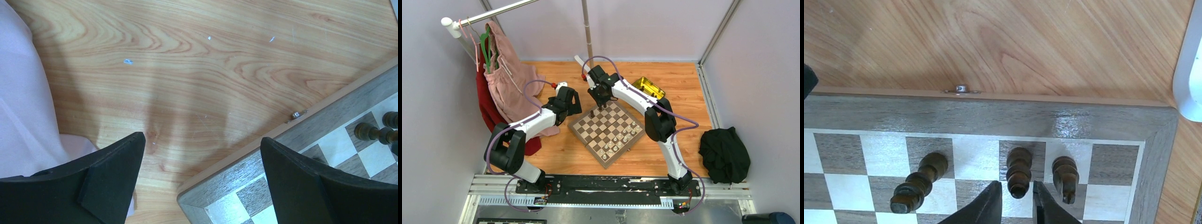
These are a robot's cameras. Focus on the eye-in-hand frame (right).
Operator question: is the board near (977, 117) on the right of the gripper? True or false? false
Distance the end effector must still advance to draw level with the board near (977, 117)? around 0.048 m
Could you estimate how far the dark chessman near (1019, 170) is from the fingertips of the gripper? around 0.014 m
